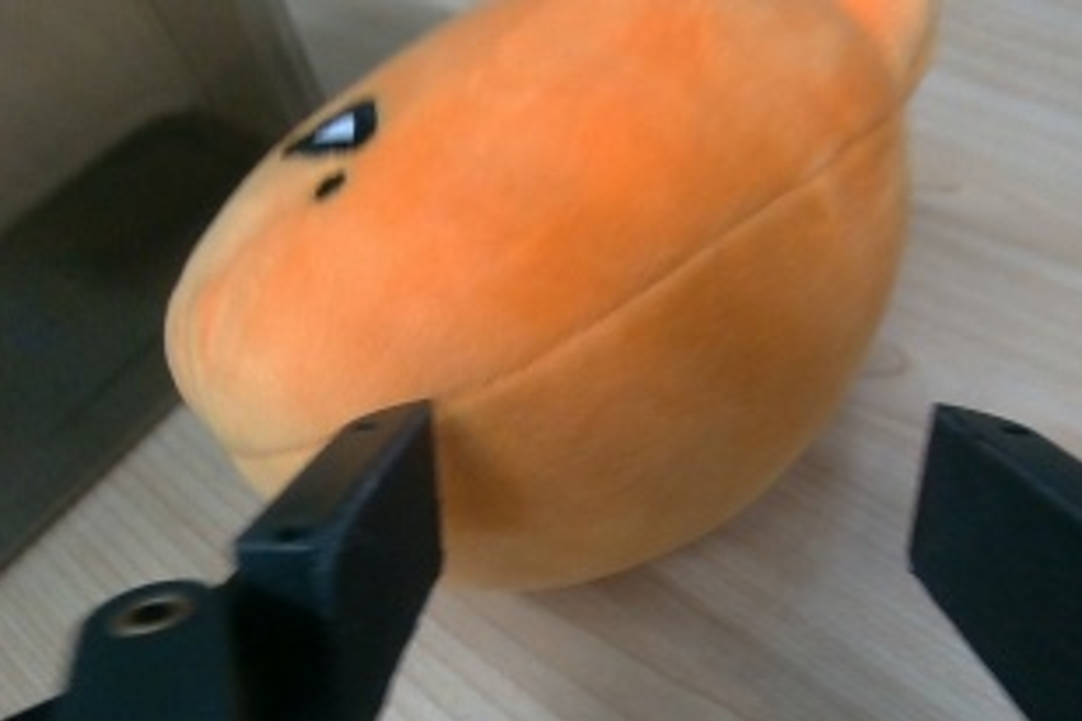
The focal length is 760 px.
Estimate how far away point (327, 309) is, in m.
0.111
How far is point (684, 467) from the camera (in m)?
0.127
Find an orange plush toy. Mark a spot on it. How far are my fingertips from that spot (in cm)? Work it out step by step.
Where the fingertips would meet: at (661, 463), depth ~ 11.2 cm
Orange plush toy: at (562, 239), depth ~ 10.8 cm
Ahead = object depth - fingertip depth = 10.8 - 11.2 = -0.4 cm
Right of the fingertips ~ -1.4 cm
Down from the fingertips ~ -3.2 cm
Total distance = sqrt(ahead**2 + right**2 + down**2) = sqrt((-0.4)**2 + (-1.4)**2 + (-3.2)**2) = 3.5 cm
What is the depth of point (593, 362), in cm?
11.2
